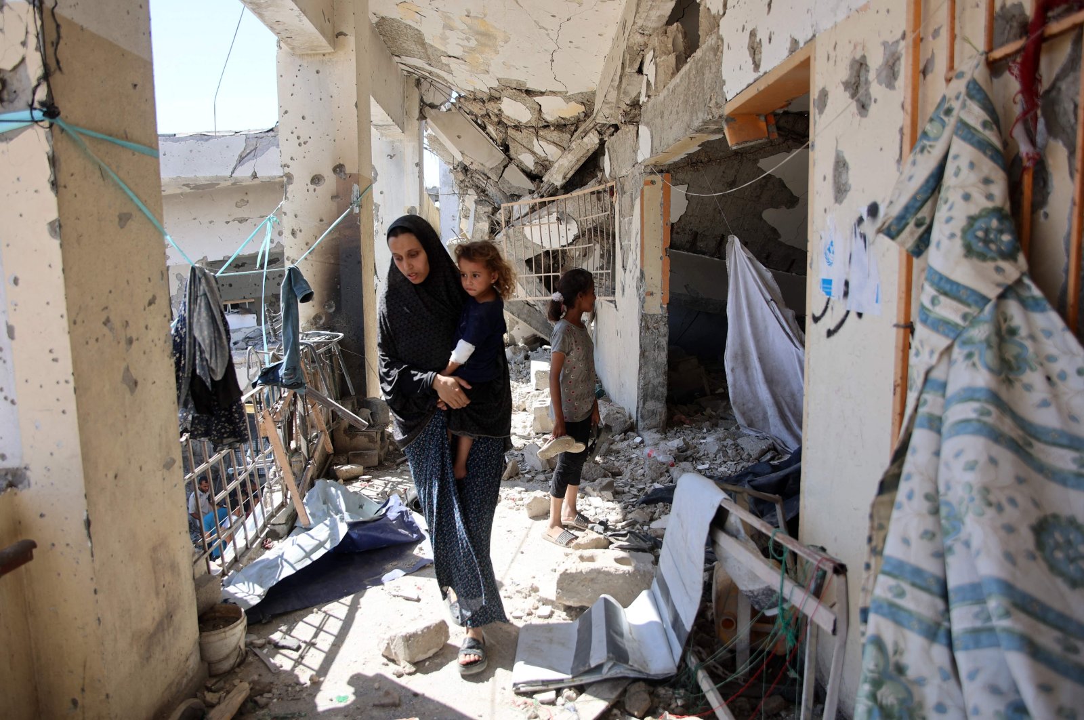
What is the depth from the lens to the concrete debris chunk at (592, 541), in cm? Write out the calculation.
Edges: (571, 544), (609, 542)
True span across the view: about 19.5 cm
Span in pixels = sqrt((609 - 571)^2 + (544 - 542)^2) = 38 px
Focal length: about 660 px
Distance = focal length * true span / span in pixels = 660 * 19.5 / 38 = 338.7 cm
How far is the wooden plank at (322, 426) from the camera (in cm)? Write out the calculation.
Edges: (312, 399), (330, 453)
True span across the view: about 38.2 cm
Span in pixels = sqrt((330 - 312)^2 + (453 - 399)^2) = 57 px
Distance = focal length * true span / span in pixels = 660 * 38.2 / 57 = 442.3 cm
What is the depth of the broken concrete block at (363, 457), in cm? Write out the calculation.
Edges: (347, 458), (379, 458)
True span across the view: about 22.9 cm
Span in pixels = 379 - 347 = 32 px
Distance = focal length * true span / span in pixels = 660 * 22.9 / 32 = 472.3 cm
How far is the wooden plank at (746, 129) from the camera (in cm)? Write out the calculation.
Edges: (723, 131), (768, 131)
True span across the view: about 23.1 cm
Span in pixels = 768 - 723 = 45 px
Distance = focal length * true span / span in pixels = 660 * 23.1 / 45 = 338.8 cm
